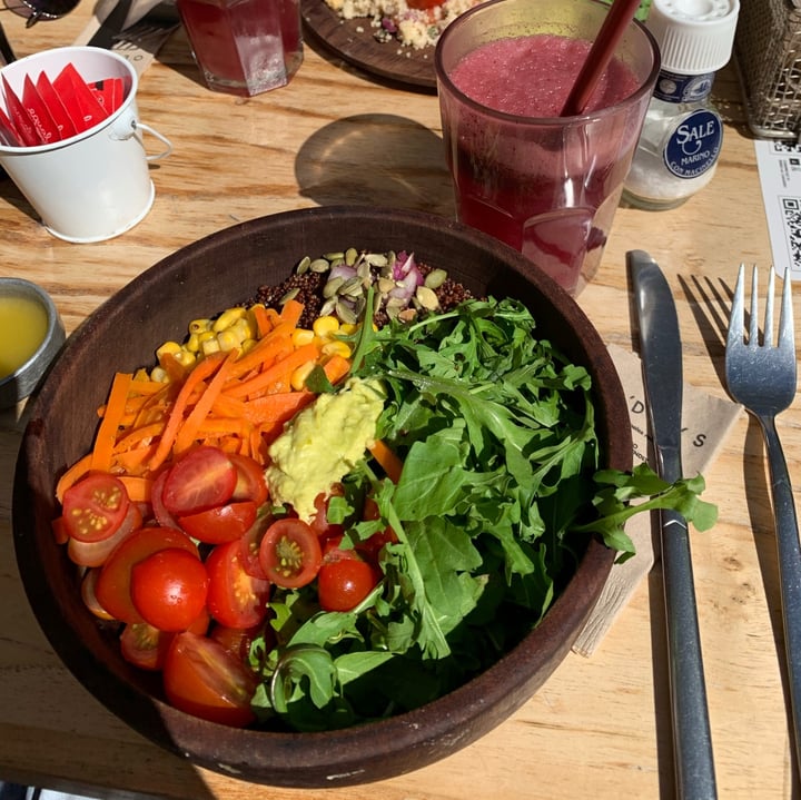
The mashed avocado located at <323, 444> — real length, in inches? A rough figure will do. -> I make the mashed avocado located at <323, 444> about 2 in.
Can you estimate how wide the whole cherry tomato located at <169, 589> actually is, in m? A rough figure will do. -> roughly 0.03 m
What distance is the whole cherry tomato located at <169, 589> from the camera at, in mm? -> Maybe 393 mm.
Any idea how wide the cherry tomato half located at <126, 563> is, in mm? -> Around 26 mm, I'd say.
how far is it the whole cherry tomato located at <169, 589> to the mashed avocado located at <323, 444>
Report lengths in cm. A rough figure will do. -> About 7 cm, straight-line.
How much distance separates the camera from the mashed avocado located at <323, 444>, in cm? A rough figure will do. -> Looks like 42 cm.
